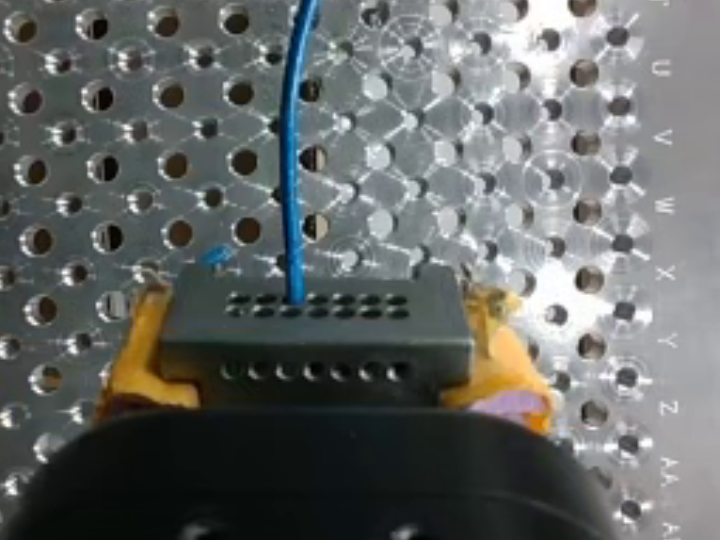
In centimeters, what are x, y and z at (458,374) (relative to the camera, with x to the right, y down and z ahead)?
(1.4, 1.5, 12.0)

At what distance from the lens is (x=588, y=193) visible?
0.257 m

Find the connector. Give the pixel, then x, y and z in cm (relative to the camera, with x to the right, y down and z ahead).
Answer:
[312,326], at (-0.7, 0.8, 12.0)

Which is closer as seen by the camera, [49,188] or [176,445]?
[176,445]

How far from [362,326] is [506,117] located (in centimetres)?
14.8

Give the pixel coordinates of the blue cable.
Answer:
(289, 131)

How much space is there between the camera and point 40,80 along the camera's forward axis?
239 millimetres

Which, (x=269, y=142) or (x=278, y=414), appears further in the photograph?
(x=269, y=142)

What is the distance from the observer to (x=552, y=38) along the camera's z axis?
25.4 cm

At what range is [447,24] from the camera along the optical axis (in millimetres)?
249

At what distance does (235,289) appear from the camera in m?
0.129

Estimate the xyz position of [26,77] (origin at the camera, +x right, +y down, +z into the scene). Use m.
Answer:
(-0.095, -0.055, 0.239)

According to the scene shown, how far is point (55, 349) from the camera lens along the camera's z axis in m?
0.244

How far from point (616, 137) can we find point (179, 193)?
131 mm

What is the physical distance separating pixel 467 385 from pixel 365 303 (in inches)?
0.76

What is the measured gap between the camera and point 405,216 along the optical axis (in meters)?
0.250

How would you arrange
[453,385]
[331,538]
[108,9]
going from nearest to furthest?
[331,538] → [453,385] → [108,9]

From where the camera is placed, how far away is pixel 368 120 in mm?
247

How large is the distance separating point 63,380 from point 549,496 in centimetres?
19.3
